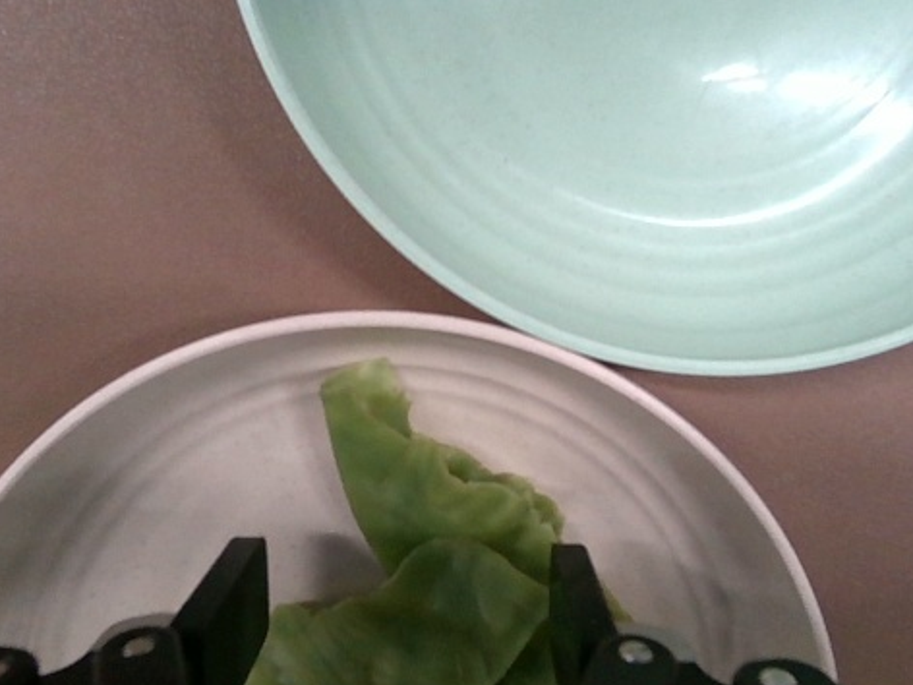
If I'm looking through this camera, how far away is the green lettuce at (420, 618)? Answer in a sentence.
The distance between the lens and the green lettuce at (420, 618) is 15.4 cm.
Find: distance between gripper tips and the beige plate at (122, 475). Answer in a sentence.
From the fingertips, the distance to the beige plate at (122, 475) comes to 6.7 cm.
